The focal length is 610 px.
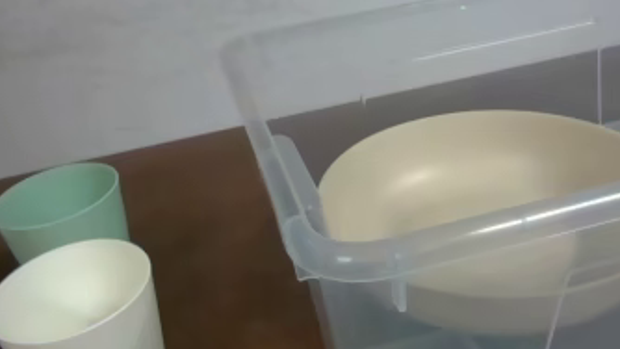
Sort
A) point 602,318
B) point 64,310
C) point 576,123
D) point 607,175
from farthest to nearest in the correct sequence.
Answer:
point 576,123 > point 607,175 > point 64,310 > point 602,318

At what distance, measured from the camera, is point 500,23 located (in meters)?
0.447

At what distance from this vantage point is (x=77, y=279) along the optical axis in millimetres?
311

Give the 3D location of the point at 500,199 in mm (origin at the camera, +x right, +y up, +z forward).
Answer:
(127, -17, 407)

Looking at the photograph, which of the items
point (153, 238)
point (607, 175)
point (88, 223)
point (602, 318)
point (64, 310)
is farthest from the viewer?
point (153, 238)

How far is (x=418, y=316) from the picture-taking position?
215mm

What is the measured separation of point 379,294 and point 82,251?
0.580ft

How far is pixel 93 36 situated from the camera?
0.558 metres

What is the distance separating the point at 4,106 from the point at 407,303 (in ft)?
1.634

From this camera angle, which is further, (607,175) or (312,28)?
(312,28)

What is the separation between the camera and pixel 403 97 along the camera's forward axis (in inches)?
17.87

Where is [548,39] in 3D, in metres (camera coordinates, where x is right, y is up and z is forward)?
(0.181, 0.102, 0.462)

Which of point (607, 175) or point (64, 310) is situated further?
point (607, 175)

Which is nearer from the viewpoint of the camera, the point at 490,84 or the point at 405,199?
the point at 405,199

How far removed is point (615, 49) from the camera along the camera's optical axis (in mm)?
480

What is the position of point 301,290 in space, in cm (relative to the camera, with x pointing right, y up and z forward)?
(-0.6, -7.5, 38.9)

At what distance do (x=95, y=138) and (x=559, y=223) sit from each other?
50.6cm

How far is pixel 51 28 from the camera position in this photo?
0.547 m

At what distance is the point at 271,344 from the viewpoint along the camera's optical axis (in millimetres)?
347

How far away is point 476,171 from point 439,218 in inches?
1.97

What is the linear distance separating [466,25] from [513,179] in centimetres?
11.7

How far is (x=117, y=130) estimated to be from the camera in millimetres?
604

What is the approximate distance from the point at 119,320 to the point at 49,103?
0.385 meters
